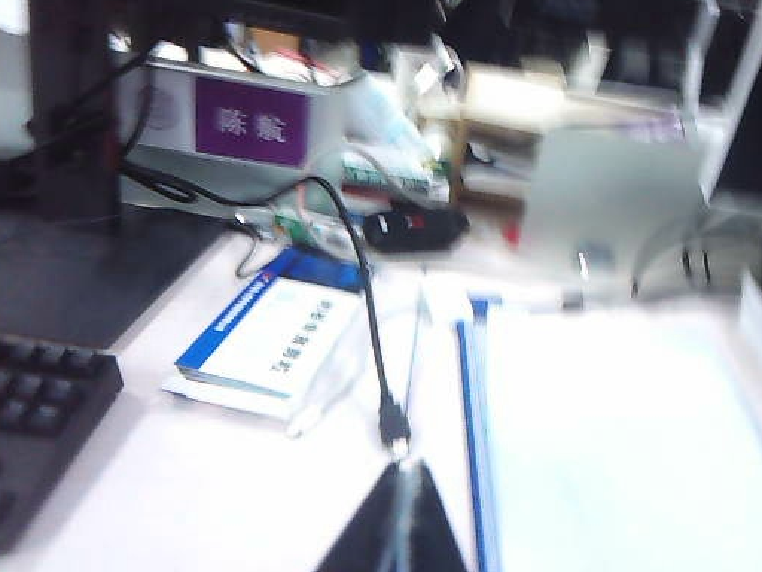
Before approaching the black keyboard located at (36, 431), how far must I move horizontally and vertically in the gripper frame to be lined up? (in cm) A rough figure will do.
Left by 26 cm and down by 23 cm.
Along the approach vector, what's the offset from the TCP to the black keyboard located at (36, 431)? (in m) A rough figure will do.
0.23 m.
